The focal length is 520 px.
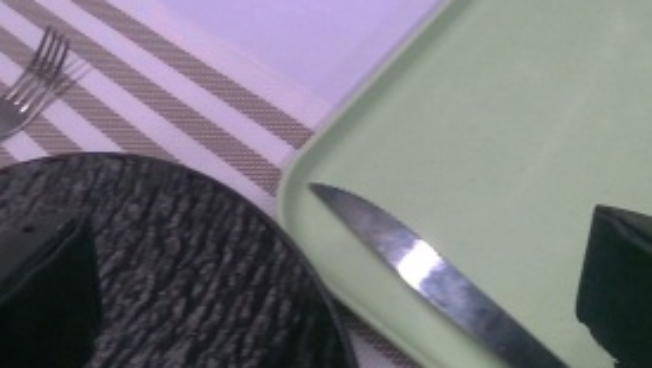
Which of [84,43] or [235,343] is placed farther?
[84,43]

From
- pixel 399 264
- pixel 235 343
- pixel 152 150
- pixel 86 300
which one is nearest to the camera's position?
pixel 86 300

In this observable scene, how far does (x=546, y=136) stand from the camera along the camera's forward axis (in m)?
0.21

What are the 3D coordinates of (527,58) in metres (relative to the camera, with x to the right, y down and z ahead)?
(0.085, -0.054, 0.228)

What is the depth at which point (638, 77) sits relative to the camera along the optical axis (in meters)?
0.22

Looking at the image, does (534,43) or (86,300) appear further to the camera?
(534,43)

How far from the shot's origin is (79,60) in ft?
0.81

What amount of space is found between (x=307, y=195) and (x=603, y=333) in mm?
123

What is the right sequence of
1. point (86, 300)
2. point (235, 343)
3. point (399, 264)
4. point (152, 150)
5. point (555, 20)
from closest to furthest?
point (86, 300), point (235, 343), point (399, 264), point (152, 150), point (555, 20)

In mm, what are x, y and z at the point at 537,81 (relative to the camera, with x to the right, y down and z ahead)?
(87, -42, 222)

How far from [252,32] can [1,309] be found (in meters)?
0.21

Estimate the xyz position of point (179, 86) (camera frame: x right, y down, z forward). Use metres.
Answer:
(-0.069, -0.045, 0.235)

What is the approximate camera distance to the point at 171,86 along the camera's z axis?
0.772 feet

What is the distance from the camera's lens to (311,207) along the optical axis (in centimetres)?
19.6

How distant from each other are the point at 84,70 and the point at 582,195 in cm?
22.5

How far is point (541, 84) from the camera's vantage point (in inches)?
8.70

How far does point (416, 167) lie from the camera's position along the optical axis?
203 millimetres

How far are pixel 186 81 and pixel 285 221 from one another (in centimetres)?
9.5

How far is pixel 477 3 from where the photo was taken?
24.4 cm

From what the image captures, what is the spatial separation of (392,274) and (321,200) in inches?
1.52

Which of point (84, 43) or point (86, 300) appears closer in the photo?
point (86, 300)

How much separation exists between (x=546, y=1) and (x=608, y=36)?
0.03m

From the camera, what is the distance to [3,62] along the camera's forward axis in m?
0.25
